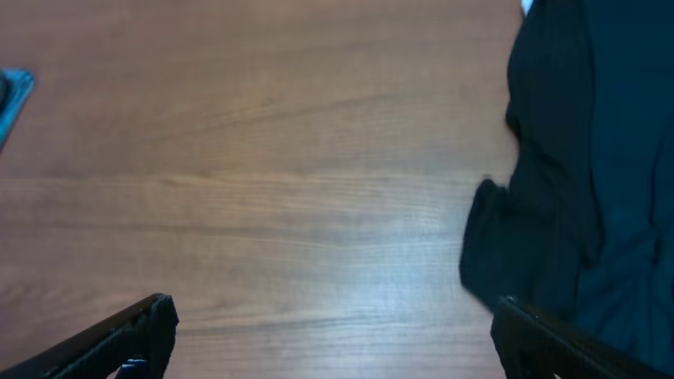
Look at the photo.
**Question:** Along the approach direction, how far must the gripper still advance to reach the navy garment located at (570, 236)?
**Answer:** Around 20.7 cm to go.

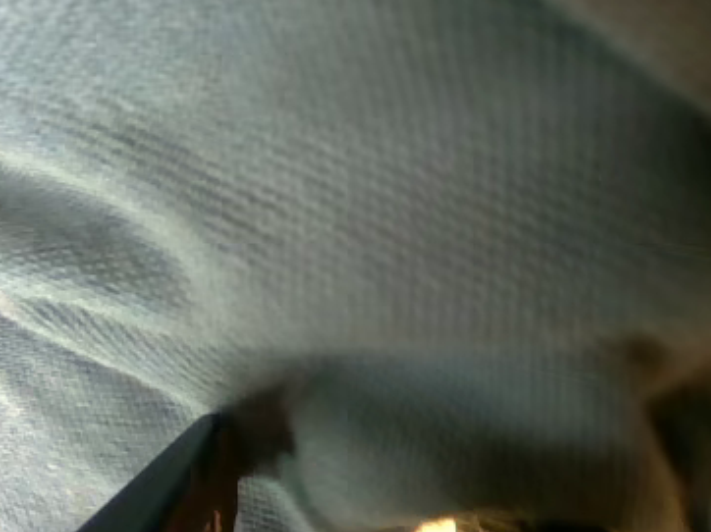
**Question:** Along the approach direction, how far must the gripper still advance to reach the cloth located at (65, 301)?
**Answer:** Around 1.4 cm to go.

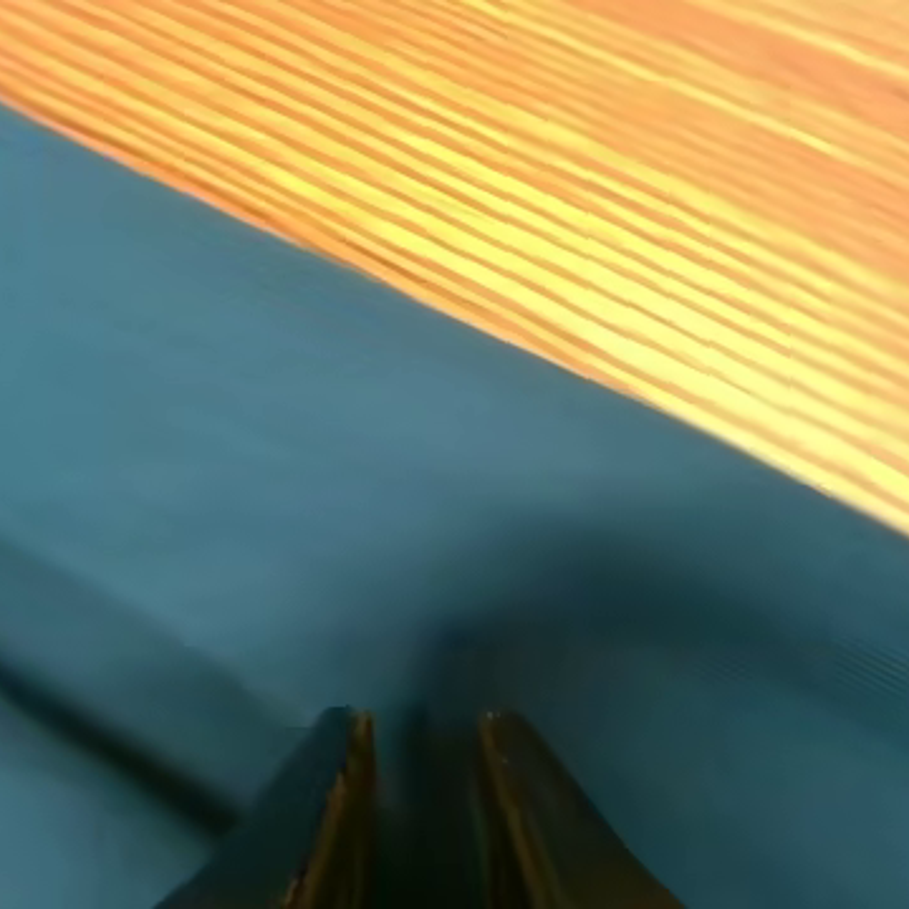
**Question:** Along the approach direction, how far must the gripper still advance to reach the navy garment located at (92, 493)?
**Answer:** Around 4.4 cm to go.

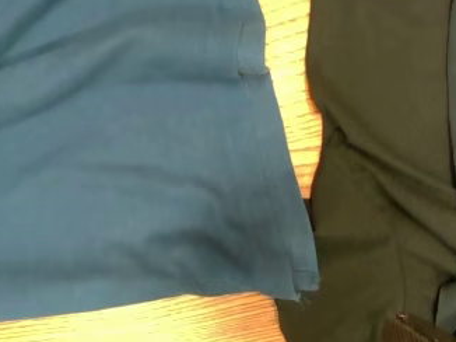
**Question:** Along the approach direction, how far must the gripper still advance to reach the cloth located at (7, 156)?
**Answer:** Around 25.7 cm to go.

